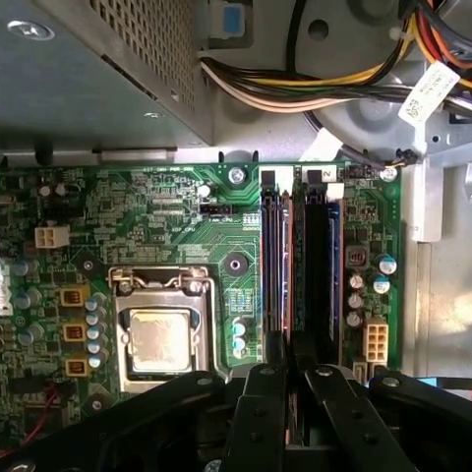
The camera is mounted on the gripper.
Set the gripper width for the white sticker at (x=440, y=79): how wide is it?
Best guess: 13 mm.

